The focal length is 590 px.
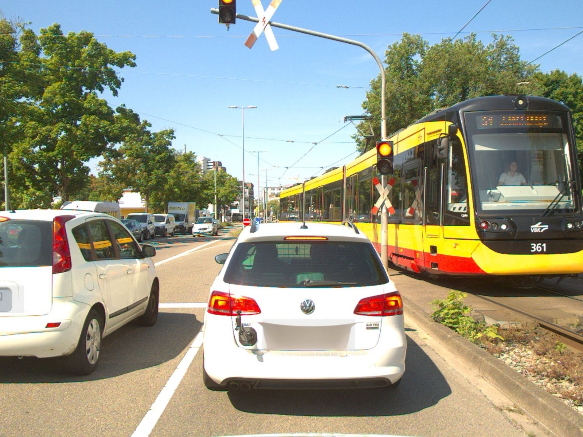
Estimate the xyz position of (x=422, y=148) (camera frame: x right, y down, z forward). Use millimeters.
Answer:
(2605, -1334, 11644)

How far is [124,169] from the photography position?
46.8 meters

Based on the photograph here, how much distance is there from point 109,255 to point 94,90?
30831mm

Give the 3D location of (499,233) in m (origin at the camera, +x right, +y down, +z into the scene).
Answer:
(3.88, 0.27, 10.94)

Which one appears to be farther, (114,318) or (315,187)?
(315,187)

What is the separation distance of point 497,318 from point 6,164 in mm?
27204

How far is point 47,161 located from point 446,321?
29.6 meters

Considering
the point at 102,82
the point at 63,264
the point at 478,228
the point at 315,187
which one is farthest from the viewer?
the point at 102,82

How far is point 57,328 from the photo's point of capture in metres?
5.26

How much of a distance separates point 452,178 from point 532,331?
454 cm

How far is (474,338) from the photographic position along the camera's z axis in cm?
674

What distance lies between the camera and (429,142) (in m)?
12.0

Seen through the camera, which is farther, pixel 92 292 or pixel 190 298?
pixel 190 298

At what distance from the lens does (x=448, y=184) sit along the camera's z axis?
11265 mm

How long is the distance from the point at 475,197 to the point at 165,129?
48.5 metres

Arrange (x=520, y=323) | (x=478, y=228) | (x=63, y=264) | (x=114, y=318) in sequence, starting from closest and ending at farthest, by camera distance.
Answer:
(x=63, y=264) < (x=114, y=318) < (x=520, y=323) < (x=478, y=228)

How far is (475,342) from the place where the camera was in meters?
6.56

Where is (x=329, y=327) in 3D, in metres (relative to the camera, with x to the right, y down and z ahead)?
(0.29, 0.79, 4.45)

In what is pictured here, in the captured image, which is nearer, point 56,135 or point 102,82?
point 56,135

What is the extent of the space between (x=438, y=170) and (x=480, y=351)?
24.5ft

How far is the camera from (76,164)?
3312 cm

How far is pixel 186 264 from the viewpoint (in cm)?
1895

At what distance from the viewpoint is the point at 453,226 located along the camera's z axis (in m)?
10.8
